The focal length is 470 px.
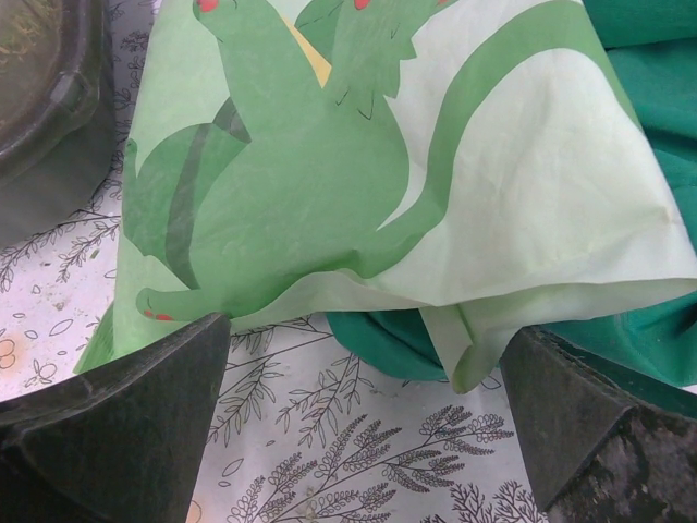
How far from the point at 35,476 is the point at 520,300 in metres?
0.090

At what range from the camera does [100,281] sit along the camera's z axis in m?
0.213

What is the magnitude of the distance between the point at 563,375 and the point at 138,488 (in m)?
0.089

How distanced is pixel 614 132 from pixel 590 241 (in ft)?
0.068

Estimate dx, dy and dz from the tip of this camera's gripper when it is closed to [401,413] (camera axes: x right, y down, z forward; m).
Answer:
(0.016, 0.038, 0.030)

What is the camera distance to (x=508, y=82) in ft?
0.343

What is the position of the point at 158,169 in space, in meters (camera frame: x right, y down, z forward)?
(-0.070, -0.034, 0.176)

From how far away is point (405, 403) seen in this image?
18.0 centimetres

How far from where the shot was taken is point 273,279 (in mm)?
140

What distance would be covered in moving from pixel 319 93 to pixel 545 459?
0.459ft

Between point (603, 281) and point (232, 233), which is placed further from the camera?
point (232, 233)

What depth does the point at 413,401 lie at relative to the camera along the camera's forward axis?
18.0cm

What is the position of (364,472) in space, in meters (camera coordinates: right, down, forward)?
(0.006, 0.077, 0.171)

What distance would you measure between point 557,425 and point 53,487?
95 millimetres

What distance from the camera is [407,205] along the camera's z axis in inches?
5.12

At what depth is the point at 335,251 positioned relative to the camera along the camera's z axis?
129 millimetres

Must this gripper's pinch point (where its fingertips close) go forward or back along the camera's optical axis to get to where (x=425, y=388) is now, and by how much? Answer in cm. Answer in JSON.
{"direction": "forward", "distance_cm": 3.3}

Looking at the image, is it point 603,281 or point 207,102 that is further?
point 207,102

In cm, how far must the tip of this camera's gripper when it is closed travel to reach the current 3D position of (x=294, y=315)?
2.2

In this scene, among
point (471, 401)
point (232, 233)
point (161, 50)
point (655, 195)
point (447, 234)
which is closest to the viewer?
point (655, 195)

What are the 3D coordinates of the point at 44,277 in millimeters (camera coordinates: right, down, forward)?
(-138, 7, 216)

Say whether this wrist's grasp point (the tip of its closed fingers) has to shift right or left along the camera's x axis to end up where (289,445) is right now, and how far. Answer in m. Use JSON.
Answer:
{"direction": "left", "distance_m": 0.027}

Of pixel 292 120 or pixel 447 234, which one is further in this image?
pixel 292 120

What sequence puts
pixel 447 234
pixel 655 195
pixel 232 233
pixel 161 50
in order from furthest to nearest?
1. pixel 161 50
2. pixel 232 233
3. pixel 447 234
4. pixel 655 195

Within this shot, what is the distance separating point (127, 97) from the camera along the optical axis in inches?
10.19

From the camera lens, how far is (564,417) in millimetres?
97

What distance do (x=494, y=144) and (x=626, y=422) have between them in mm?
63
